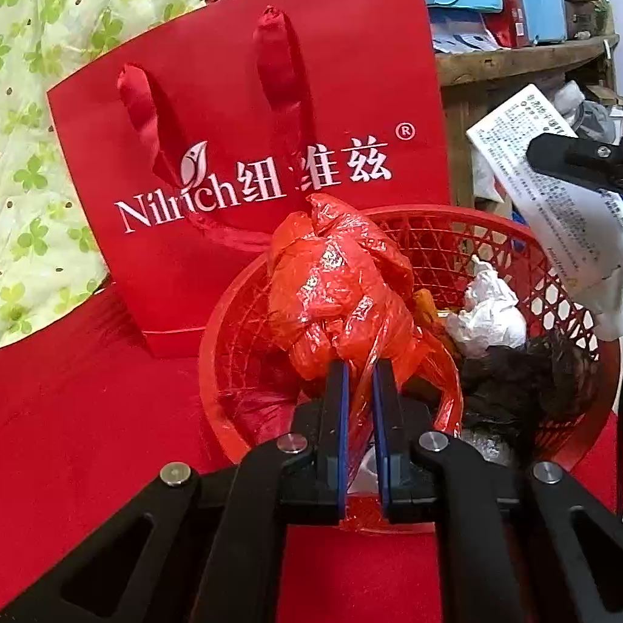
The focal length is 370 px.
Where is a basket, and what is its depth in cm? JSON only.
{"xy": [440, 239], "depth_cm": 29.4}
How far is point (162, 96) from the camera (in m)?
0.243
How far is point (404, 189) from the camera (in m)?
0.292
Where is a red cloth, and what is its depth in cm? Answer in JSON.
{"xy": [76, 456], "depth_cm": 29.4}
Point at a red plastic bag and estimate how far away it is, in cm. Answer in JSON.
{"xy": [342, 281], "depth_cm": 12.2}
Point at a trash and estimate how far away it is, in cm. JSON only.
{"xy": [491, 319], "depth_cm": 25.2}
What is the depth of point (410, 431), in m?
0.086
